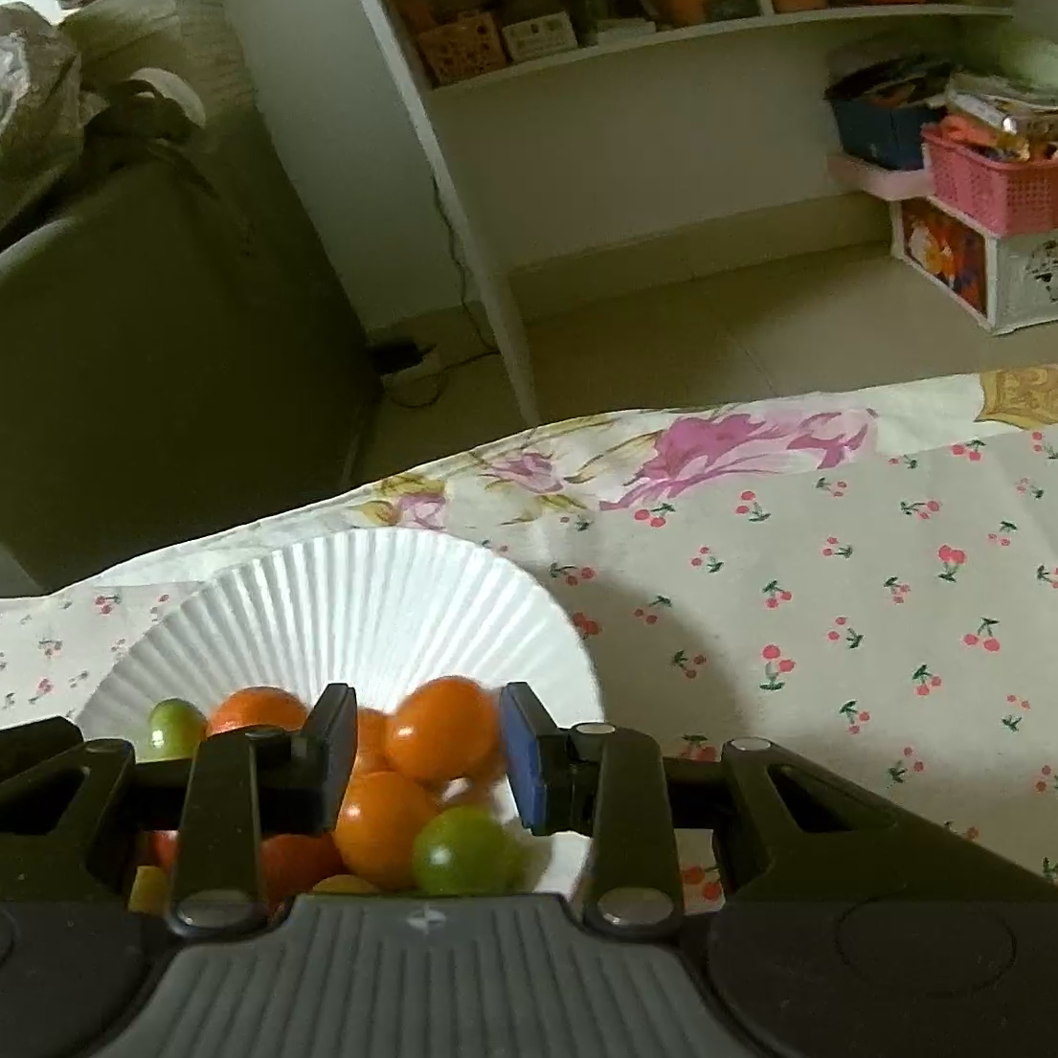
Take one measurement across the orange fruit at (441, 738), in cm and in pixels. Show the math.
Actual span ≈ 3.1 cm
Endpoints: (441, 678), (441, 783)
Span in the image = 783 − 678 = 105 px
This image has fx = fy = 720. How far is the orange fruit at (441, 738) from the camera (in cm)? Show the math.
Depth = focal length × actual span / span in the image = 720 × 3.1 / 105 = 21.3 cm
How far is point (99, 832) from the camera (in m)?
0.068
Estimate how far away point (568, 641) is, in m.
0.208
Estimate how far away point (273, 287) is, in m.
0.807
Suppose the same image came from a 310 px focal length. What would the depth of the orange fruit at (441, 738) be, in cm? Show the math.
Depth = focal length × actual span / span in the image = 310 × 3.1 / 105 = 9.2 cm
